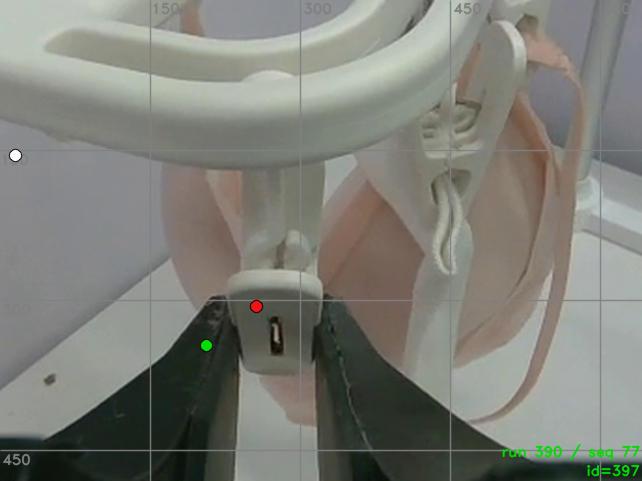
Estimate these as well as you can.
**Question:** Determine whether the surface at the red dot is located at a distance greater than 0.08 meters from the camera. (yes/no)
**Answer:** yes

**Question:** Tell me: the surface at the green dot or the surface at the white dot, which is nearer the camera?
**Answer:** the surface at the green dot

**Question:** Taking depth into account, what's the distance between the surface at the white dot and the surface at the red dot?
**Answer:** 0.397 meters

